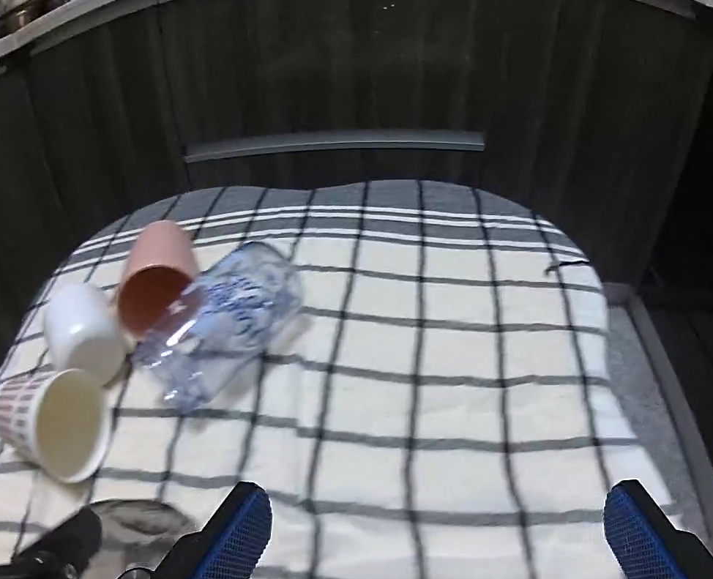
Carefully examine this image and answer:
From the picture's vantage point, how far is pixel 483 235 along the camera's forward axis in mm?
430

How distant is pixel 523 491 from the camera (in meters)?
0.227

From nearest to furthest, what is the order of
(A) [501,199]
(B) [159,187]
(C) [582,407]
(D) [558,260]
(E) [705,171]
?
(C) [582,407]
(D) [558,260]
(A) [501,199]
(E) [705,171]
(B) [159,187]

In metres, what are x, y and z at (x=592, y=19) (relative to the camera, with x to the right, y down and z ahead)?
(0.370, -0.490, 0.600)

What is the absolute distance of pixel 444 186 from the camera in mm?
512

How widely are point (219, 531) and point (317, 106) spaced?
0.804m

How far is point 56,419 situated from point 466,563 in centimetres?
26.7

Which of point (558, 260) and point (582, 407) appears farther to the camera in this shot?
point (558, 260)

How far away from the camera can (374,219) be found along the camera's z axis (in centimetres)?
46.3

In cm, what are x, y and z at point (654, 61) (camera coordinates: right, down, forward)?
(50.9, -45.1, 61.7)

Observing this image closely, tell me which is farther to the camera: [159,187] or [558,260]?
[159,187]

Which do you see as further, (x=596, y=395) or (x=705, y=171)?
(x=705, y=171)

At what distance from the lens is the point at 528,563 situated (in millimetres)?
193

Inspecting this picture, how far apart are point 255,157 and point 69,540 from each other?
828 millimetres

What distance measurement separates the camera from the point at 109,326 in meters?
0.305

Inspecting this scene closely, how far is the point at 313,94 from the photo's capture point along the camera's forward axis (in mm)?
768

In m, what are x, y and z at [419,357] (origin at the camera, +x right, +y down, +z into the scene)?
(0.044, 0.048, 0.316)

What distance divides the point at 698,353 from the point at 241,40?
1.012m

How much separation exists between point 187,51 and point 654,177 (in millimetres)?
944

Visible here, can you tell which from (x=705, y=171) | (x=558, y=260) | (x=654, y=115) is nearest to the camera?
(x=558, y=260)

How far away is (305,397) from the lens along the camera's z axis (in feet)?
0.977

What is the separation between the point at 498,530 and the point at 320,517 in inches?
3.96

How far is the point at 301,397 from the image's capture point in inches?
11.74
